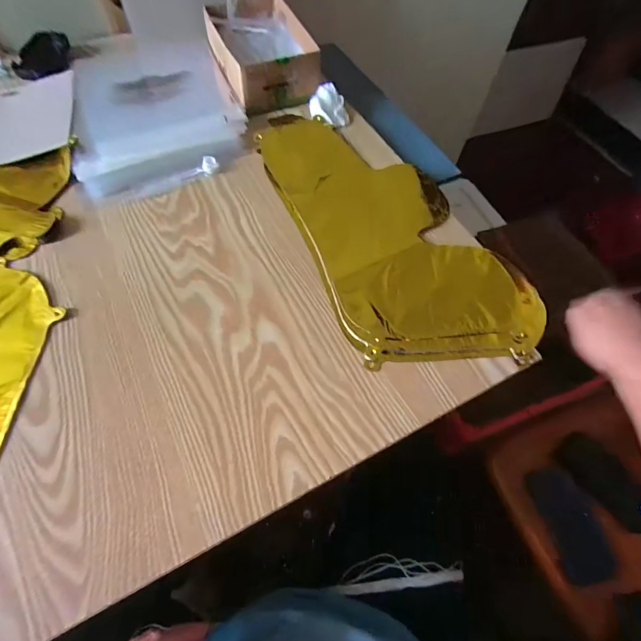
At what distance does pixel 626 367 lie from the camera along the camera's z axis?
35.8cm

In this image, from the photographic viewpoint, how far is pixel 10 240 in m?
0.425

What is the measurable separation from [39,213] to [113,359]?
0.762ft

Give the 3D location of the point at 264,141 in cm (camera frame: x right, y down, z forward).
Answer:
(-7.9, -25.4, 53.2)

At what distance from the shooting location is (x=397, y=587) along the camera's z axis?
44.9 centimetres

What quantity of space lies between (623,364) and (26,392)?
567mm

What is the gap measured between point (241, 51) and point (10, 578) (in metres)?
0.687

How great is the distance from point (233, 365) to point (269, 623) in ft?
0.926

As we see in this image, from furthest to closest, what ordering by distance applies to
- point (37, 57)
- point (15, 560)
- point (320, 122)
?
point (37, 57) > point (320, 122) > point (15, 560)

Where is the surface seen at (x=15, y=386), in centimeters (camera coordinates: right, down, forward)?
(-28.5, 6.2, 35.0)

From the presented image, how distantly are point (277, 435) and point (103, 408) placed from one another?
16.4 centimetres

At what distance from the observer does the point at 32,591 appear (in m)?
0.279

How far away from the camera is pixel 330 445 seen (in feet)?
1.106

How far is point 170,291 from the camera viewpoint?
41.4cm

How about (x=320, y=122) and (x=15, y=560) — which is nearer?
(x=15, y=560)

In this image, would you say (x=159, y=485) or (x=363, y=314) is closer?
(x=159, y=485)

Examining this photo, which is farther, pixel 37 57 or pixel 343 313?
pixel 37 57

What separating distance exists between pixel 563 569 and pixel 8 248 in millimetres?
892

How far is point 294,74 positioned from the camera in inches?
21.67

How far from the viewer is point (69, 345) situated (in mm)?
377

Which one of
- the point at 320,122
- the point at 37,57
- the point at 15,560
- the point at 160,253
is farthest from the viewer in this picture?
the point at 37,57

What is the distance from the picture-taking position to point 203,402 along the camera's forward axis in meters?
0.353

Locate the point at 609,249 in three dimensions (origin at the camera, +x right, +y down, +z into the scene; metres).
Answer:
(1.267, -0.309, 1.643)
